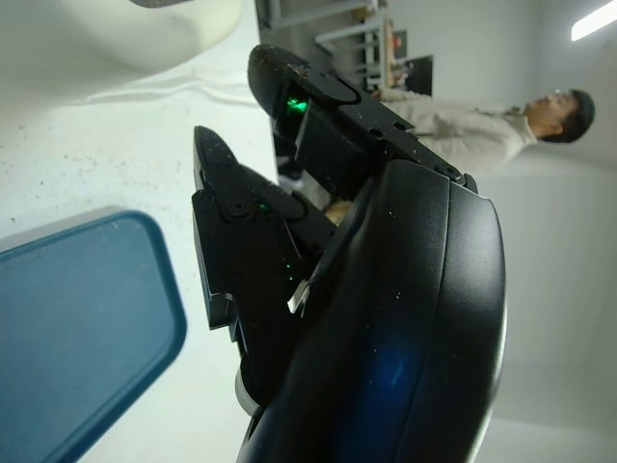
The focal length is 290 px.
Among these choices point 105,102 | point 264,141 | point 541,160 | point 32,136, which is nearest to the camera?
point 32,136

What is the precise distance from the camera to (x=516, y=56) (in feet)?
9.116

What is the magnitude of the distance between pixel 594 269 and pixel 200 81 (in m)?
3.822

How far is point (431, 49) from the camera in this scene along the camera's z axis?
3.007 metres

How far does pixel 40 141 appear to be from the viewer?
198 mm

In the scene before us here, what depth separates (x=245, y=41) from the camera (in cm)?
42.4

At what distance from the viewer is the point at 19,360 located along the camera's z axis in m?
0.190

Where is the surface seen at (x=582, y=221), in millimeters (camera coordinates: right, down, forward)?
(2669, -47, 2662)

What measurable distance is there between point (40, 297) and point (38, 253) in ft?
0.104

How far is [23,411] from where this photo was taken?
0.629 ft

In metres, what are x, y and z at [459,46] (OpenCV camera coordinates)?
(1.647, -1.839, 2.937)

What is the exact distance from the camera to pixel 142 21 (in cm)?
9.0

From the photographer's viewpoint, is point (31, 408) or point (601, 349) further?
point (601, 349)

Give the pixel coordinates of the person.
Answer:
(462, 121)

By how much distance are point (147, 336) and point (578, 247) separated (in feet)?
12.221

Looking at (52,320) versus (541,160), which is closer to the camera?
(52,320)

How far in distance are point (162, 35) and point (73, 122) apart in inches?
6.84

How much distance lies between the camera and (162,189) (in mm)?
300
